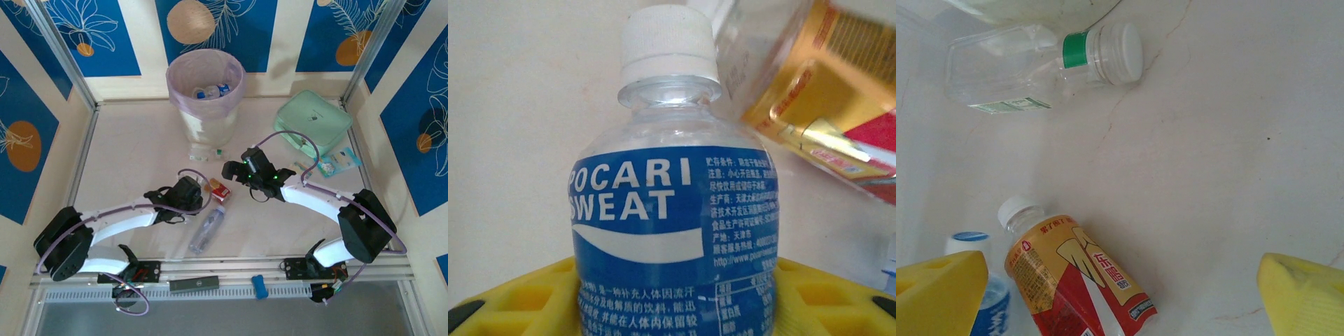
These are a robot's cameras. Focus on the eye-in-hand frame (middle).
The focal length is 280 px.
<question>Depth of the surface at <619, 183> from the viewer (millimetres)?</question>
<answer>61 millimetres</answer>
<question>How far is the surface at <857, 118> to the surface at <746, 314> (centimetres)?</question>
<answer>7.7 centimetres</answer>
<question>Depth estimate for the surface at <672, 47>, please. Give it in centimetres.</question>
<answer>7.7 centimetres</answer>
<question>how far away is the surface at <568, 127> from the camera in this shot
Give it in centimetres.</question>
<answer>14.1 centimetres</answer>
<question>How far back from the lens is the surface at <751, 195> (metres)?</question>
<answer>0.065 metres</answer>
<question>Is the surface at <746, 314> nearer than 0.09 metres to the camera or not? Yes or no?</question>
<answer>yes</answer>
